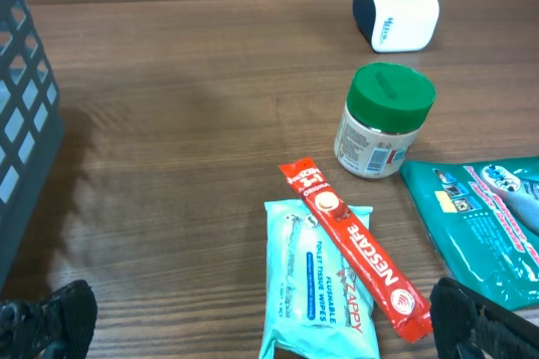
Which side edge, left or right, would the green-lidded jar leave the frame through if it took the shortest horizontal path out? -> right
If I pad the canvas so the green-lidded jar ends up centred, which side needs the extra padding, right or left? -> right
If you sort the mint wipes packet at (320, 327) and the red stick packet at (402, 303) by negative x ascending, which is at index 0, the mint wipes packet at (320, 327) or the red stick packet at (402, 303)? -> the red stick packet
Is the x-value of the red stick packet at (402, 303) larger than that of the mint wipes packet at (320, 327) in the image? -> yes
